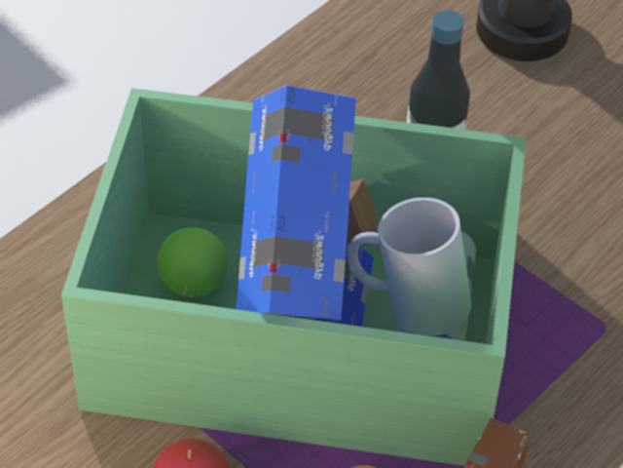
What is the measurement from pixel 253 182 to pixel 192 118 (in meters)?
0.161

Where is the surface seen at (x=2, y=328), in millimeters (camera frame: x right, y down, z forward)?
(-302, 92, 1556)

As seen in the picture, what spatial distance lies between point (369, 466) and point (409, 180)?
0.290 metres

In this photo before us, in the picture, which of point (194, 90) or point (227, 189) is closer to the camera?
point (227, 189)

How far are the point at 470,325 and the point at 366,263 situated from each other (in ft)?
0.396

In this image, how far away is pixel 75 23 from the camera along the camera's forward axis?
2930 millimetres

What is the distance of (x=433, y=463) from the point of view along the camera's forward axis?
1460 mm

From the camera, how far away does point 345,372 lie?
1.382 metres

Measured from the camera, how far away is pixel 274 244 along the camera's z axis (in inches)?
52.97

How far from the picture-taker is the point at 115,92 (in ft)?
9.232

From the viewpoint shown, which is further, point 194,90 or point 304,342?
point 194,90

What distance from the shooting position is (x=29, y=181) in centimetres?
266.8

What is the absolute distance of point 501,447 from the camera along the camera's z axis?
1.369 m

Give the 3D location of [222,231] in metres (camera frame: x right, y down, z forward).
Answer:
(-0.091, -0.002, 1.636)

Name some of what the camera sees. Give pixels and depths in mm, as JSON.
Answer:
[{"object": "box", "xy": [297, 205], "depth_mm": 1358}]

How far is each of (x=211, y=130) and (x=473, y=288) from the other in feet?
1.002

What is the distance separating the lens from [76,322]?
4.556ft

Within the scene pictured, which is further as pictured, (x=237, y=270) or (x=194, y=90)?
(x=194, y=90)
